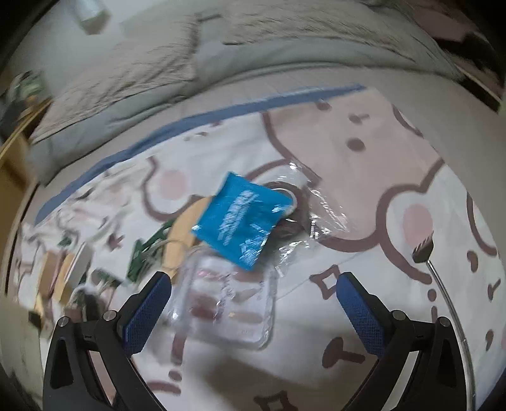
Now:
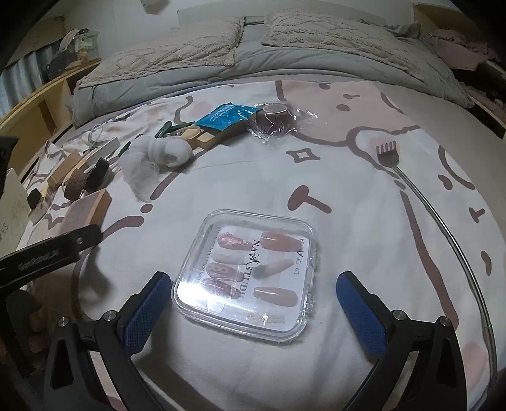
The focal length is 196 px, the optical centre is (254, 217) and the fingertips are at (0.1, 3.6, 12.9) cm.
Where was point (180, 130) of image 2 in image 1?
[159, 241]
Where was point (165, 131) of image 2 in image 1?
[141, 253]
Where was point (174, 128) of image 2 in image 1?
[151, 242]
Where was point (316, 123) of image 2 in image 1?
[330, 194]
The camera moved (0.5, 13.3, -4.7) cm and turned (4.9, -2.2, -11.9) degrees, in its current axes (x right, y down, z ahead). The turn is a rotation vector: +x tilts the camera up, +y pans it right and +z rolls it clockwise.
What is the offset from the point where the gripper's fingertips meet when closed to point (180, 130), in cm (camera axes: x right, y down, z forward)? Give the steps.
Match in image 1: (159, 241)
Lens distortion: too large to triangulate
Depth by eye ≈ 21.9 cm
Right of the camera ≈ -9.4 cm
Down from the camera ≈ -11.2 cm
Offset = (right, down, depth) − fingertips = (-9.4, -11.2, 21.9) − (0.1, 3.6, 12.9) = (-9.5, -14.8, 9.0) cm
Between the fingers? no
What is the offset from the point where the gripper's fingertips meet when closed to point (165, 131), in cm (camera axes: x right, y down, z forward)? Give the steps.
Match in image 1: (141, 253)
Lens distortion: too large to triangulate
Depth by eye ≈ 21.0 cm
Right of the camera ≈ -11.1 cm
Down from the camera ≈ -10.8 cm
Offset = (right, down, depth) − fingertips = (-11.1, -10.8, 21.0) − (0.1, 3.6, 12.9) = (-11.2, -14.4, 8.1) cm
Between the fingers? no
